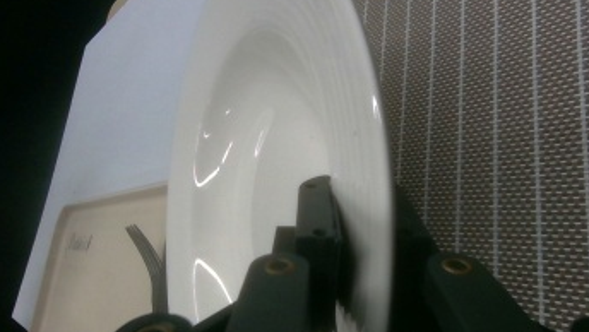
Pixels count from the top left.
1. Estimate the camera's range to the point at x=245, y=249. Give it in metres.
Its depth is about 0.207 metres.
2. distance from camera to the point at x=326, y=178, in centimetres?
Depth: 11.8 centimetres.
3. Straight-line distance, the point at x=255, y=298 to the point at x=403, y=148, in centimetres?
About 11.8 centimetres.
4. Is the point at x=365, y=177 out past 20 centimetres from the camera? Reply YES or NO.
NO.
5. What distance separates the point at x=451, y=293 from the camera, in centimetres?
Roughly 6.4 centimetres from the viewpoint.
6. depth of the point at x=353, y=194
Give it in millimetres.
Around 86 millimetres.
